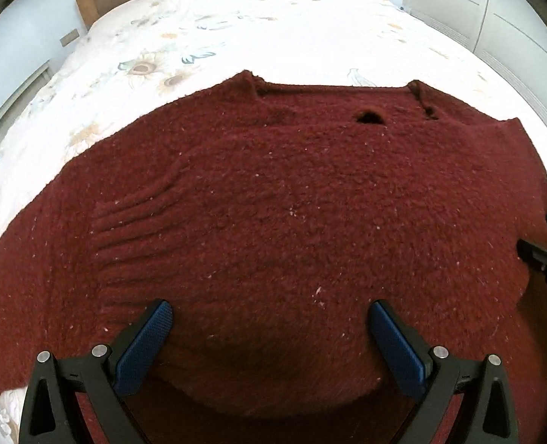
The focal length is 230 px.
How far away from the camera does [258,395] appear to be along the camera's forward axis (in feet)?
0.277

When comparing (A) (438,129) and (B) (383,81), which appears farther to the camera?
(B) (383,81)

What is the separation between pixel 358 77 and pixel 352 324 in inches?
9.36

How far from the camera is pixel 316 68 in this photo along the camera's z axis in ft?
0.690

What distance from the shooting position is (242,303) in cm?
10.0

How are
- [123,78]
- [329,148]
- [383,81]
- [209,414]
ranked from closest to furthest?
[209,414] → [329,148] → [383,81] → [123,78]

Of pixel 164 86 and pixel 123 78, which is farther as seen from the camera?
pixel 123 78

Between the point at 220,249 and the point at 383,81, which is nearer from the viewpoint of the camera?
the point at 220,249

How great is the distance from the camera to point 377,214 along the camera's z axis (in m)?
0.114

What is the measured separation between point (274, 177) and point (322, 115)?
0.229ft

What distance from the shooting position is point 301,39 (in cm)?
26.8

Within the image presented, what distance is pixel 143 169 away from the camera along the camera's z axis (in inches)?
5.20

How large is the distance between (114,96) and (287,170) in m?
0.274

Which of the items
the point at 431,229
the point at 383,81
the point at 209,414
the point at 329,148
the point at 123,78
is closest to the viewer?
the point at 209,414

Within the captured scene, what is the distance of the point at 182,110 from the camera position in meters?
0.153

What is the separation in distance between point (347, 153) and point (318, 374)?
119 millimetres

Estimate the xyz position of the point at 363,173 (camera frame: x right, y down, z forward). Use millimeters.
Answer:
(51, -28, 123)

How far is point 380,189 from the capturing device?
11.9cm

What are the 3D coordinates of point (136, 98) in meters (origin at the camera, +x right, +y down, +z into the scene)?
(-0.156, -0.145, 0.205)

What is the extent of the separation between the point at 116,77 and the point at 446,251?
1.507ft

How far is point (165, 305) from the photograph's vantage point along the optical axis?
0.314 feet

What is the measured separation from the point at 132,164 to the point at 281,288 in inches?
4.92

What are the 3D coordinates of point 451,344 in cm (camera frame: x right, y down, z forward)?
(9.7, 6.4, 8.4)
